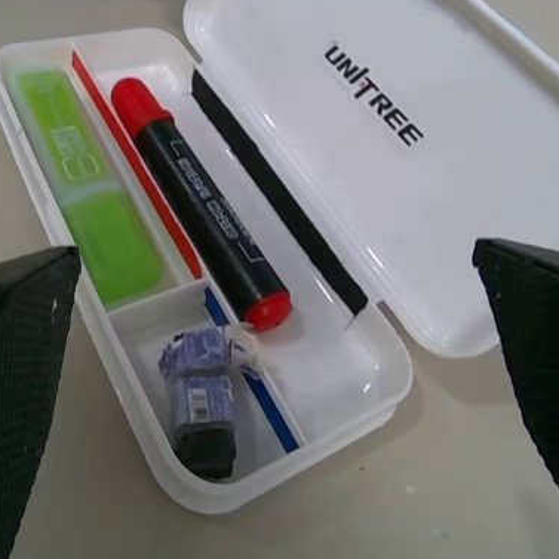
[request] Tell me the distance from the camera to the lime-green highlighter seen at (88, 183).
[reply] The lime-green highlighter seen at (88, 183) sits 217 mm from the camera.
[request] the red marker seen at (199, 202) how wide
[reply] A grasp on the red marker seen at (199, 202) requires a jaw opening of about 18 mm.
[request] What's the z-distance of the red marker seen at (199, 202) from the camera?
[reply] The range from the camera to the red marker seen at (199, 202) is 218 mm.
